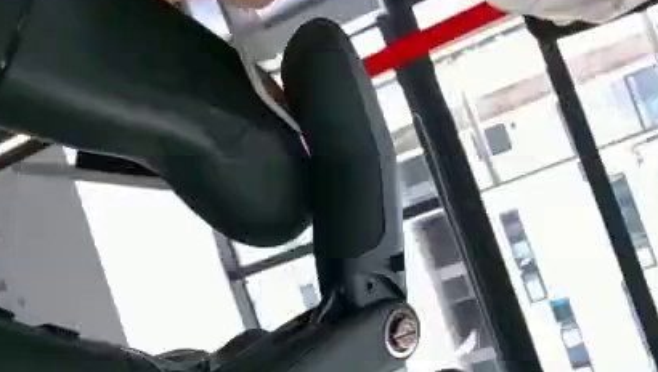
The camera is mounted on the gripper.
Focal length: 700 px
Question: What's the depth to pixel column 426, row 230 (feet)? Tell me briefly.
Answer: Pixel column 426, row 230 sits about 11.9 ft away.

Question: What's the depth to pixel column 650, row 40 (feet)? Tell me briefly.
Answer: Pixel column 650, row 40 sits about 10.2 ft away.

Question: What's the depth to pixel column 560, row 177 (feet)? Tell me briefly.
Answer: Pixel column 560, row 177 sits about 10.7 ft away.

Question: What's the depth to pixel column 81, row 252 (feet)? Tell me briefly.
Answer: Pixel column 81, row 252 sits about 9.6 ft away.

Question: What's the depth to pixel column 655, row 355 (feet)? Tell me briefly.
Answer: Pixel column 655, row 355 sits about 10.0 ft away.

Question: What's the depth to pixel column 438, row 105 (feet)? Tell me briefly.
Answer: Pixel column 438, row 105 sits about 11.2 ft away.

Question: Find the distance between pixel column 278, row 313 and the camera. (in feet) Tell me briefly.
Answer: Around 12.7 ft.

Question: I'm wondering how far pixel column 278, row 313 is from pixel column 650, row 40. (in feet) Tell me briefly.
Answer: Looks like 7.7 ft.

